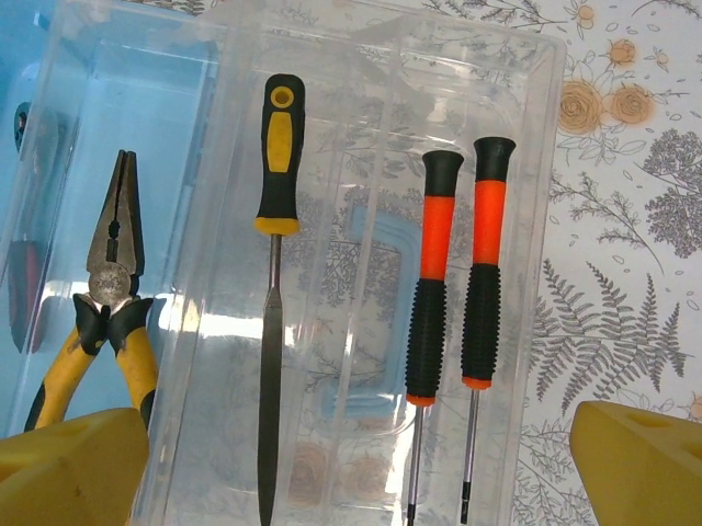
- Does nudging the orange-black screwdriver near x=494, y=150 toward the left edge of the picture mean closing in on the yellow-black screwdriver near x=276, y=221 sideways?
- Yes.
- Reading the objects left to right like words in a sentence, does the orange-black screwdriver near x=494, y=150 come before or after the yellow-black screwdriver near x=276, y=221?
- After.
